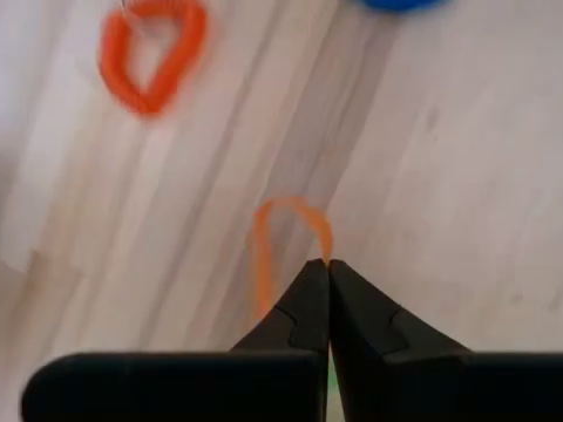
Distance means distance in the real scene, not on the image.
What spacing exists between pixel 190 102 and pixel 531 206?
14.2 centimetres

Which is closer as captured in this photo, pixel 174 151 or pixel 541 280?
pixel 541 280

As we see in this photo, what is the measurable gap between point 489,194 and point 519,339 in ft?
0.181

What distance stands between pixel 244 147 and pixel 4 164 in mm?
118

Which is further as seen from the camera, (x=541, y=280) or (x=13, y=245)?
(x=13, y=245)

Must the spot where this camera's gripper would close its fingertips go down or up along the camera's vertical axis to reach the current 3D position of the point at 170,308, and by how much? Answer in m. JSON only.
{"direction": "down", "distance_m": 0.022}

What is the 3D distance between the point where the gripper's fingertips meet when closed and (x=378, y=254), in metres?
0.046

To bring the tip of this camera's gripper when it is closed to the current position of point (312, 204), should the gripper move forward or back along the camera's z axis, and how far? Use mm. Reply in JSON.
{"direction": "forward", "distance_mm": 44}

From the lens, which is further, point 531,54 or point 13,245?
point 13,245

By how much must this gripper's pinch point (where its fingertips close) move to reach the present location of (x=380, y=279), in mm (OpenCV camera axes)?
(25, 7, 38)

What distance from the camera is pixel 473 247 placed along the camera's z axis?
5.56 inches

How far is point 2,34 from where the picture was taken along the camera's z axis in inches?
7.23

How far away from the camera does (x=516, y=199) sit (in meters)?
0.139

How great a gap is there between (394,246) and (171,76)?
0.380 feet

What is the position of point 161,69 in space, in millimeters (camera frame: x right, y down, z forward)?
(-51, -60, 162)

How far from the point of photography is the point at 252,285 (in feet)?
0.515

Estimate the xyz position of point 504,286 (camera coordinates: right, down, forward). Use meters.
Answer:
(0.084, 0.028, 0.139)

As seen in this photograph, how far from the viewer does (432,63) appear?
0.146 metres

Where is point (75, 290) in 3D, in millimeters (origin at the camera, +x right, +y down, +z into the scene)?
(-93, 36, 172)

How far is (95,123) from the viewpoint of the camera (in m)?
0.173

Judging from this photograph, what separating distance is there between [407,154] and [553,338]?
8.7 cm

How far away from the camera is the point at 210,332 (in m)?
0.160

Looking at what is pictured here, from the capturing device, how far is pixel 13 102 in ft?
0.595

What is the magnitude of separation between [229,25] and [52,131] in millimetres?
95

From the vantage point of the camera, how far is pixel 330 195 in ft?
0.499
